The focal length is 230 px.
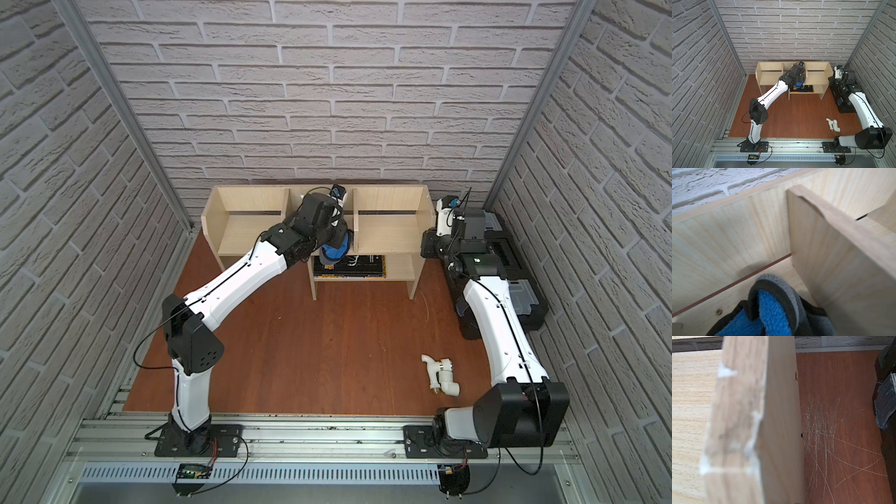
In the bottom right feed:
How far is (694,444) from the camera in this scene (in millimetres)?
167

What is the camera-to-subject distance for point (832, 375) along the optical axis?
46.7cm

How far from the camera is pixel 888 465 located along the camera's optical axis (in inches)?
13.77

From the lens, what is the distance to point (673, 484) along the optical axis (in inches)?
6.19

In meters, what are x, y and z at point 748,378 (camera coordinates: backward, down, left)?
(-0.052, -0.009, 0.008)

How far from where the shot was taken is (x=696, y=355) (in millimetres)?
199

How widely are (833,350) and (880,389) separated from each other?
0.20 meters

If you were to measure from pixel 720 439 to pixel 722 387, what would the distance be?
0.037 ft

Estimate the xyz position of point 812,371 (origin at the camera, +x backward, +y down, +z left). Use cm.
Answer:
(-47.6, -9.7, -5.8)

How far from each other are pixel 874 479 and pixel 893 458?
0.08 m

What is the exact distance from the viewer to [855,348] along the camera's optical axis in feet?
1.62

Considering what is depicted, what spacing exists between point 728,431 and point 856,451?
38.2cm

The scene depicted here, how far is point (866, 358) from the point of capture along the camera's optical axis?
476 mm

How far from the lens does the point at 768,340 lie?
0.181ft

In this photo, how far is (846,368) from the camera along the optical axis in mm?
471

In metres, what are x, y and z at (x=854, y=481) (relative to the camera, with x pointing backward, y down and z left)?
(-0.385, 0.089, -0.112)

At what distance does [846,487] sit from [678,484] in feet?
0.95

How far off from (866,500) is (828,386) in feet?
0.65
